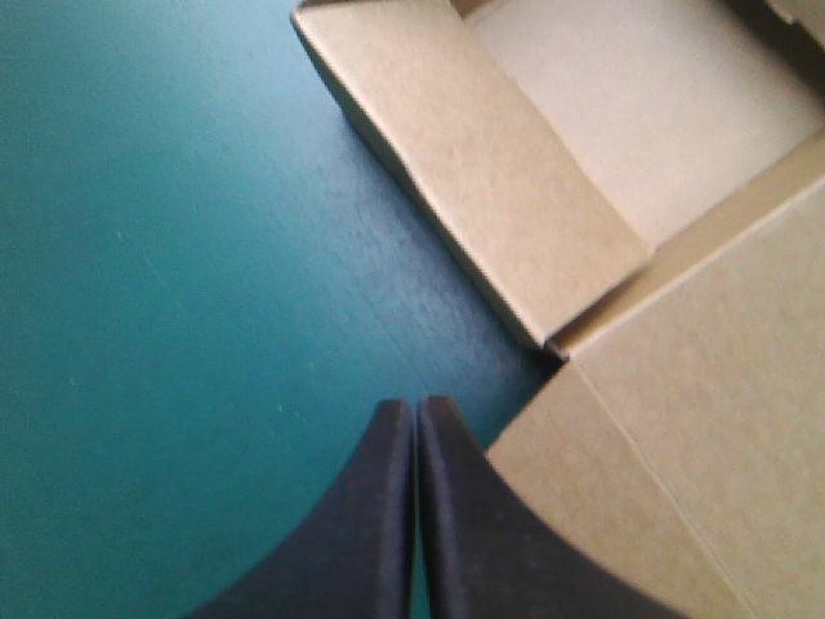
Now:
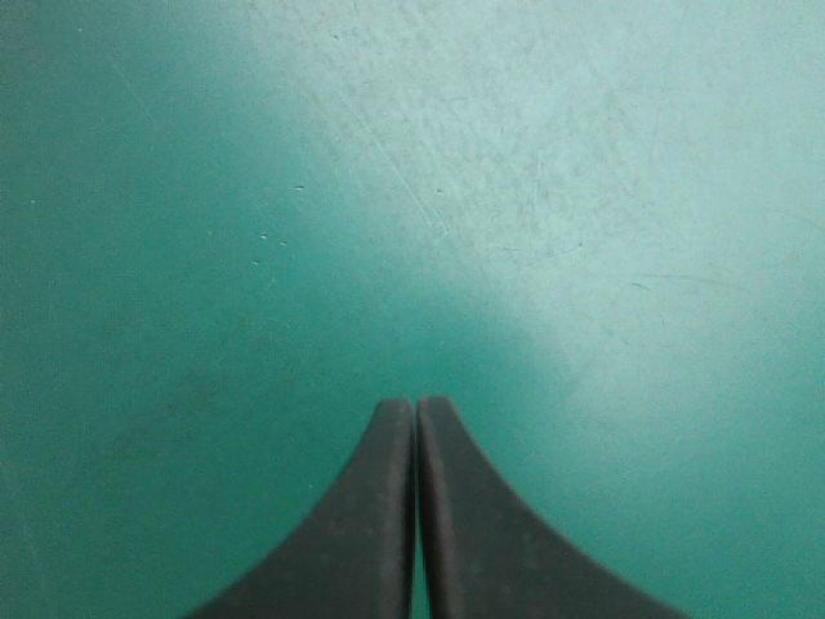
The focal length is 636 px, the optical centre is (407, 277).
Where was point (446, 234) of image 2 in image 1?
hidden
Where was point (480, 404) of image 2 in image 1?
hidden
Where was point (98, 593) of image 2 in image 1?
out of view
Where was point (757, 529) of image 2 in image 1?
out of view
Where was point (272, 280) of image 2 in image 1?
[287, 447]
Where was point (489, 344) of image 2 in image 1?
hidden
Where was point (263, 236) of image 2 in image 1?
[280, 408]
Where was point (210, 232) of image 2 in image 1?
[234, 405]
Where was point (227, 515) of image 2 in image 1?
out of view
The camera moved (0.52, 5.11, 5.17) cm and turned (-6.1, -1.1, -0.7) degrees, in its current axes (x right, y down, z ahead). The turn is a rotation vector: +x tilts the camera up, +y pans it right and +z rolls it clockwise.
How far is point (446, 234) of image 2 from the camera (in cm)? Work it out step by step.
In image 1: hidden, so can't triangulate
Estimated depth ~ 28.7 cm
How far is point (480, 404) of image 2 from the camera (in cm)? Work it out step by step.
In image 1: hidden, so can't triangulate
Estimated depth ~ 28.5 cm
